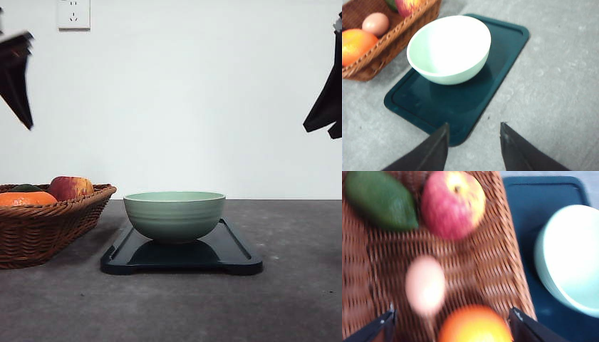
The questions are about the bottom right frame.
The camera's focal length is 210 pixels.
Q: How wide does the red-yellow apple located at (453, 203) measure? Give it in millimeters. Just the number.
A: 70
Q: The red-yellow apple located at (453, 203) and the pale brown egg located at (424, 284): distance? Give it in millimeters. Just the number.
A: 87
